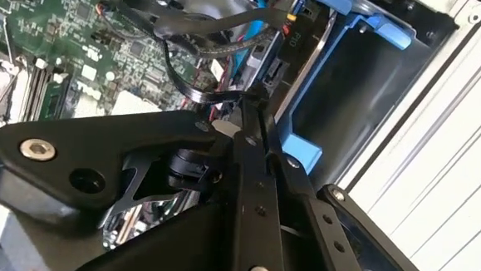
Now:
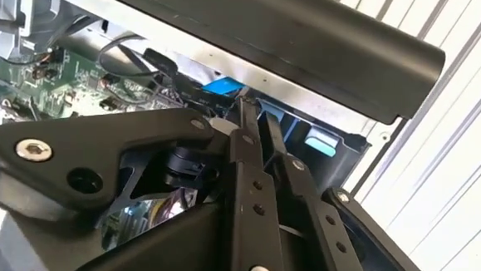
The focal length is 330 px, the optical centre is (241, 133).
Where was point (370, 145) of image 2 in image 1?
[457, 28]
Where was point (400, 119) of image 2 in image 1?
out of view
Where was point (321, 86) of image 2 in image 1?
out of view
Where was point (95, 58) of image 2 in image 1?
out of view
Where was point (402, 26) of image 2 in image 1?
out of view
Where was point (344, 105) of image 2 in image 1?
out of view
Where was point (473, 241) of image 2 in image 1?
[470, 201]
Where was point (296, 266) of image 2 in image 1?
on the gripper
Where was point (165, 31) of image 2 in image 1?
out of view
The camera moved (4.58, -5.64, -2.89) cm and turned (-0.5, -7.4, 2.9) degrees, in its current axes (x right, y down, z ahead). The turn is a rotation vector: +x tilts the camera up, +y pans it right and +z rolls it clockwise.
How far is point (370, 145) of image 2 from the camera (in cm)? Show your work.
In image 1: (457, 28)
Lens distortion: small
Corrected for the turn = (457, 28) rotated by (0.5, 7.4, -2.9) degrees = (518, 1)
Shift in x = 518 − 370 = 148 px
Pixels from centre = 518 − 241 = 277 px
Depth = (focal length × move right − pixels from centre × move ahead) / shift = (330 × 4.58 − 277 × (-2.89)) / 148 = (1511.4 − (-800.53)) / 148 = 2311.93 / 148 = 15.6 cm
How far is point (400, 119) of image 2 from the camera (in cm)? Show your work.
In image 1: out of view, so can't triangulate
Estimated depth ≈ 14.6 cm
